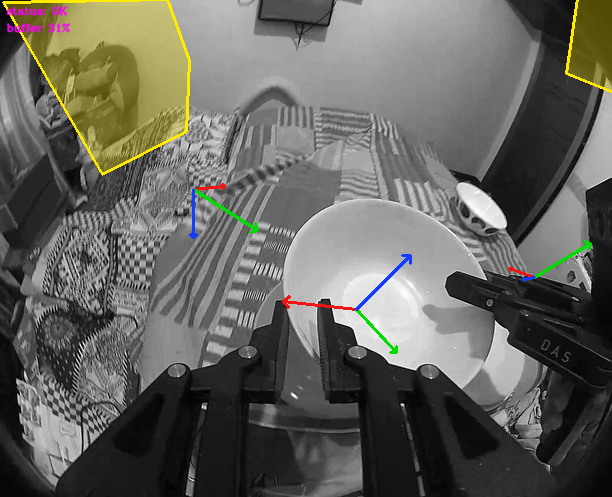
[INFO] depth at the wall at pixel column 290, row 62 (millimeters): 1067
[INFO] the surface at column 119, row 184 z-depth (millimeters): 521
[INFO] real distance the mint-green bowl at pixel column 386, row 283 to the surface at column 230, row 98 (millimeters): 1472
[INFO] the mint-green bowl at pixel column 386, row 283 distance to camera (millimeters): 178
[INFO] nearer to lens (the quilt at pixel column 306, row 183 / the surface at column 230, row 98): quilt at pixel column 306, row 183
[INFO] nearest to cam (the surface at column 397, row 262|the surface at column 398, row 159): surface at column 397, row 262
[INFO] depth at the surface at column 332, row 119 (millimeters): 698
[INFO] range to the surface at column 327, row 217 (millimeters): 156
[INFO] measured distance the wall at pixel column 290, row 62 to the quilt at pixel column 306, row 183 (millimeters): 1160
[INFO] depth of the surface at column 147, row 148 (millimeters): 545
